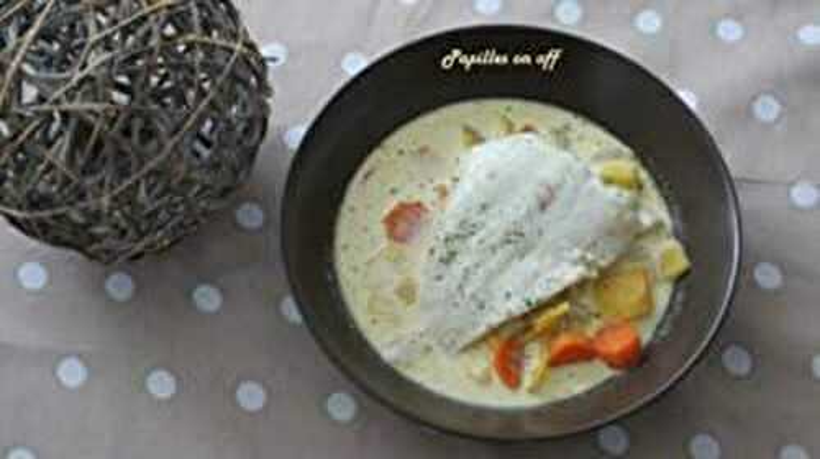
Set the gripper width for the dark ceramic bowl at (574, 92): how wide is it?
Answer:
About 221 millimeters
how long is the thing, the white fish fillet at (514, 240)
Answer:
About 131 millimeters
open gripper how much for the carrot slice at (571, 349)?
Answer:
About 20 millimeters
